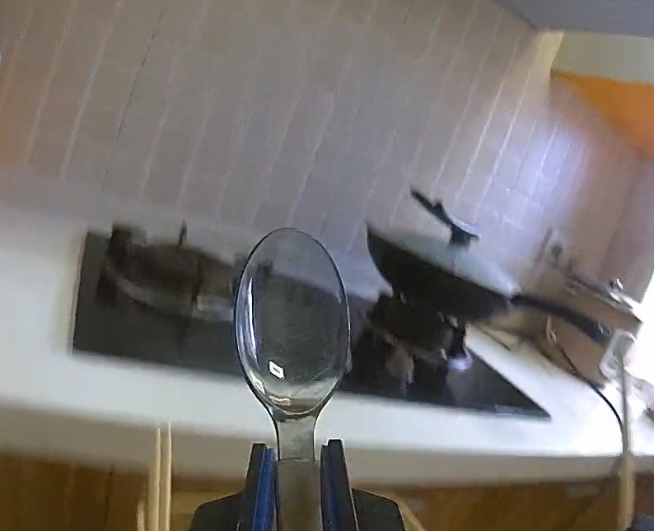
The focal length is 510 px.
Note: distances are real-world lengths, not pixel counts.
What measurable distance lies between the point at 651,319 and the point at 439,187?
88.3 cm

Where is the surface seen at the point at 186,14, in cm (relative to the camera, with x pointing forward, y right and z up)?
(80.9, -24.1, 45.9)

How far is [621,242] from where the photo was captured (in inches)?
56.56

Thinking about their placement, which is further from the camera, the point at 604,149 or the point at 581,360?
the point at 604,149

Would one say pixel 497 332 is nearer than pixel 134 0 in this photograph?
No

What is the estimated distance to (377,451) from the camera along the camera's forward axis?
487 mm

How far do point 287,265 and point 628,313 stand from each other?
48.49 inches

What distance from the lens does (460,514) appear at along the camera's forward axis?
0.633 m

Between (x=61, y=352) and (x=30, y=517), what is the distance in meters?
0.161

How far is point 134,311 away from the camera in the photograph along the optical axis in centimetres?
55.2

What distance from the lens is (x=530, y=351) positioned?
3.887ft

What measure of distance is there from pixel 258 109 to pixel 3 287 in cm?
58.9

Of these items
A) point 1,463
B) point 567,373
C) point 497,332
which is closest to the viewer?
point 1,463

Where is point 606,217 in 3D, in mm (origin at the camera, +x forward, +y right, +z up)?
(1422, 877, 175)

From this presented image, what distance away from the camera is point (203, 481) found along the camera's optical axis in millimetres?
415

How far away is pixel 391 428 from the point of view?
0.526 m

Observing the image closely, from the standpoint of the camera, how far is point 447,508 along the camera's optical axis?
61.2 centimetres

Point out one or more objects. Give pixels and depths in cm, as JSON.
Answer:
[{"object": "shiny metal spoon", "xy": [292, 316], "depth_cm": 14.2}]
